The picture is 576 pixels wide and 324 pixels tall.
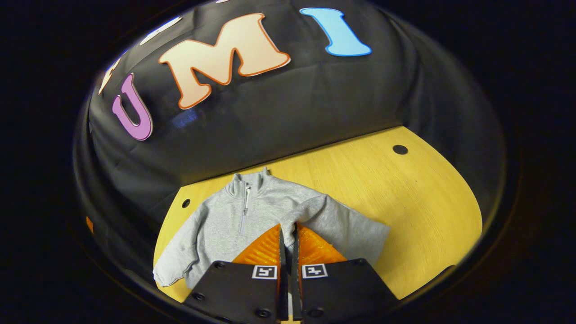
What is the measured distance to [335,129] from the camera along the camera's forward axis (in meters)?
0.47

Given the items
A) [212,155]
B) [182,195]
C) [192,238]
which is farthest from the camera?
[182,195]

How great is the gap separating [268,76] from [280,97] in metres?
0.08

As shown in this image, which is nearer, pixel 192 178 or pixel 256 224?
pixel 256 224

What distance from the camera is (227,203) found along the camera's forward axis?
0.43 m

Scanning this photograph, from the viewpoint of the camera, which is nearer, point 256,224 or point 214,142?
point 256,224

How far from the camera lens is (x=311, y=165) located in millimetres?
478

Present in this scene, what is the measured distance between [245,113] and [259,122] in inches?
2.25

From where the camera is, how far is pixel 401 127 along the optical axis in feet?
1.60

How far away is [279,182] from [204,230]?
0.952 ft

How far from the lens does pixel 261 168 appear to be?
54.9 centimetres

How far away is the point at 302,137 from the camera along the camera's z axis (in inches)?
19.16

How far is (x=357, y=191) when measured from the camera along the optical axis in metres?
0.34

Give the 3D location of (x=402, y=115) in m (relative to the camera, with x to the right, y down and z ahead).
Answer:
(0.485, -0.242, 0.440)

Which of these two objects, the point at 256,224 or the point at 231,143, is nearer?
the point at 256,224

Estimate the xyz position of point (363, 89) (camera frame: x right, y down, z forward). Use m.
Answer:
(0.249, -0.286, 0.370)

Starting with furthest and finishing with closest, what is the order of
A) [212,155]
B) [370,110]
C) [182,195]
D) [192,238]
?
[182,195] → [212,155] → [370,110] → [192,238]

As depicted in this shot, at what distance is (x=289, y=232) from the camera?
118 millimetres

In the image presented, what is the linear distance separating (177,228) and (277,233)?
1.803 feet

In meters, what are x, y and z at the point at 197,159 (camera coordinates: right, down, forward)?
(-0.365, -0.026, 0.497)

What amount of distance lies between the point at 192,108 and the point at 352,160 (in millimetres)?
555

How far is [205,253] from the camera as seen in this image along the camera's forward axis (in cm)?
27.3

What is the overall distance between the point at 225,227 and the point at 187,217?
24.2 centimetres
